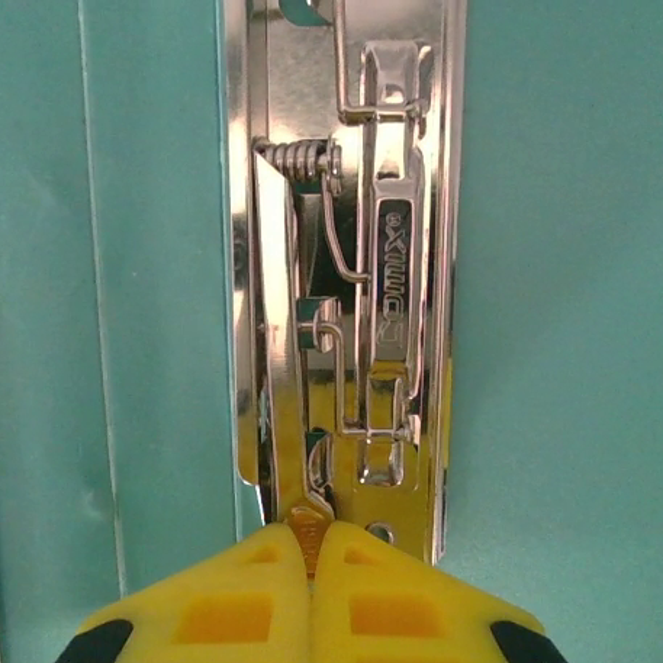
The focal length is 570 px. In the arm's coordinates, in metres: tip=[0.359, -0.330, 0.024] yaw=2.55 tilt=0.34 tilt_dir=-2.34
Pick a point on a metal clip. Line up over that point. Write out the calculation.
Metal clip: pixel (369, 290)
Where the gripper would land: (310, 554)
Error right in the image ≈ 0.009 m
Error up in the image ≈ 0.044 m
Image right, in the arm's axes = (cos(yaw), sin(yaw)) = (cos(2.55), sin(2.55)) = (-0.830, 0.558)
Image up, in the arm's axes = (-sin(yaw), cos(yaw)) = (-0.558, -0.830)
Move = error right * image right + error up * image up = 0.009 * (-0.830, 0.558) + 0.044 * (-0.558, -0.830) = (-0.032, -0.031) m
Target = tip + move = (0.359, -0.330) + (-0.032, -0.031) = (0.327, -0.361) m
Distance to move = sqrt((-0.032)^2 + (-0.031)^2) = 0.045 m
Lined up already (within 0.02 m)? 0.045 >= 0.02, so no
